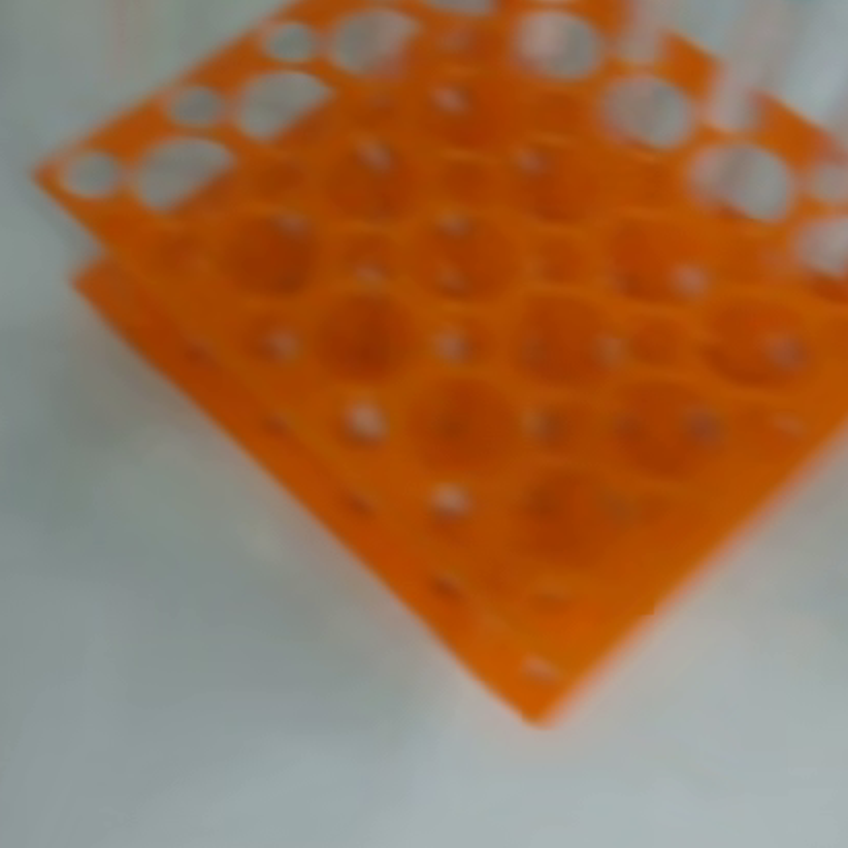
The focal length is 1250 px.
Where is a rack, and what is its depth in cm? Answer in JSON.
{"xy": [514, 370], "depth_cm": 33.4}
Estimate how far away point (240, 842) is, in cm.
32.0
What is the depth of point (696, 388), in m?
0.33
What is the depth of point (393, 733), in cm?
33.4
